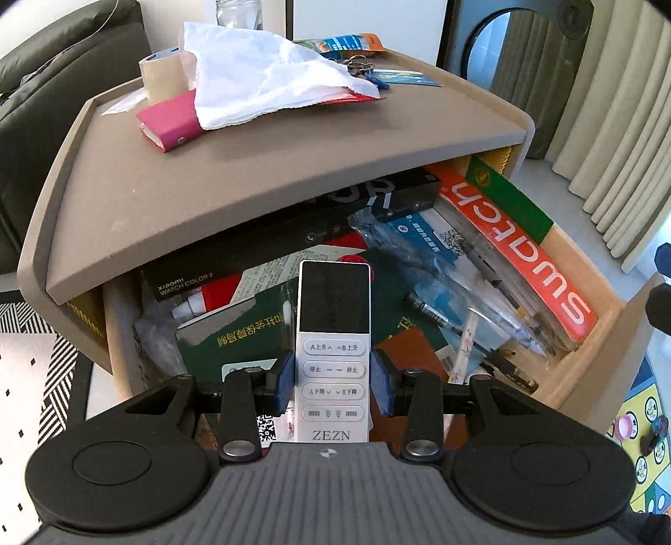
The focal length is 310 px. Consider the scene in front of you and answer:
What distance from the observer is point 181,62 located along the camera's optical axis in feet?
0.708

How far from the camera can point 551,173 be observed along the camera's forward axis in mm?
1075

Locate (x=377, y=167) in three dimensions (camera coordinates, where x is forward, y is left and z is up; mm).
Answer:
(189, -29, 72)

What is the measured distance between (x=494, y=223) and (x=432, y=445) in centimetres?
28.0

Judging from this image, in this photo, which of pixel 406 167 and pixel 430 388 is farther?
pixel 406 167

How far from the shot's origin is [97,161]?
0.637 feet

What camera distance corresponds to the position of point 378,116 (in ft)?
0.744

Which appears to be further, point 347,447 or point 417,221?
point 417,221

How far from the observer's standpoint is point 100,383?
501mm

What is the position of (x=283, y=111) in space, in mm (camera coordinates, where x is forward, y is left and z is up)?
(225, 38, 136)

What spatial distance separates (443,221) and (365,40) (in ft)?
0.936

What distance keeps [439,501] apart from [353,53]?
1.515ft

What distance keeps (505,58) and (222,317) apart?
4.434 ft

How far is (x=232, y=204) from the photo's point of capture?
0.157 m

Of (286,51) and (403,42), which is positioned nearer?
(286,51)

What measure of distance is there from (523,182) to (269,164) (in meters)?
1.172

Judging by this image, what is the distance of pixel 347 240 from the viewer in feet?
0.854

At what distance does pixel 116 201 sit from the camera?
0.159 meters

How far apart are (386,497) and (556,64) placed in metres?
1.431

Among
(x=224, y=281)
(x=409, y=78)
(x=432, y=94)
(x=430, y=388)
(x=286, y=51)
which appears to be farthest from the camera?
(x=409, y=78)

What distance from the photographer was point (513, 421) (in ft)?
0.196

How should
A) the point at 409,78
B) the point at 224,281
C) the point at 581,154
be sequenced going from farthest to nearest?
the point at 581,154 > the point at 409,78 > the point at 224,281

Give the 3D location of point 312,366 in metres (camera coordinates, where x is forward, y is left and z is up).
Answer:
(0.143, 0.009, -0.040)
